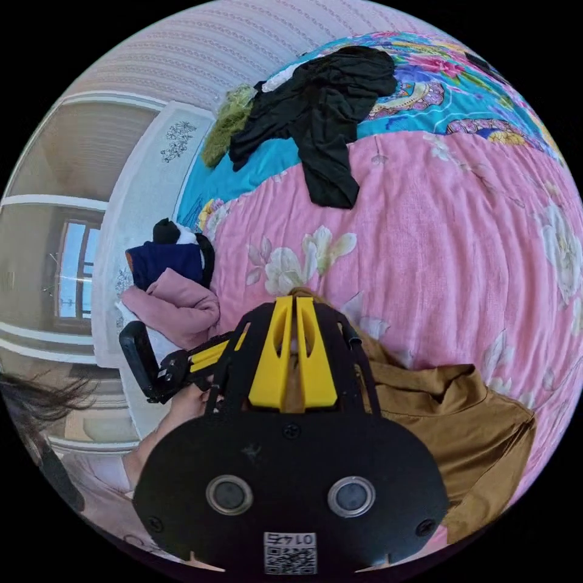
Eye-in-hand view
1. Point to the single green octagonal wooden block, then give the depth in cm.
This photo doesn't show any single green octagonal wooden block.
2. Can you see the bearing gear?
Nope
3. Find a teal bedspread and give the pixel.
x=243, y=164
